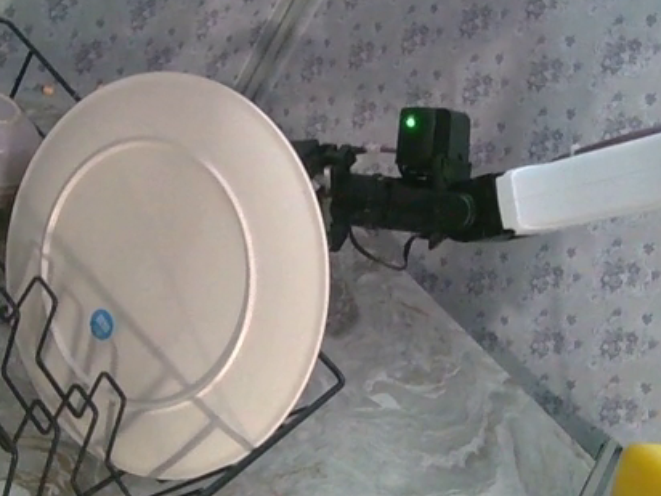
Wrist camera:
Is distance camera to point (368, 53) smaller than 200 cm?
yes
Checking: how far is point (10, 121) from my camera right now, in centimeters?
48.9
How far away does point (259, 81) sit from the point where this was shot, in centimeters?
101.5
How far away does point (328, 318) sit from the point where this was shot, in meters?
0.685
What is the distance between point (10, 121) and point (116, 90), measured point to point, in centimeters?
15.4
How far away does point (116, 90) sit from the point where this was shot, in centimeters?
39.4
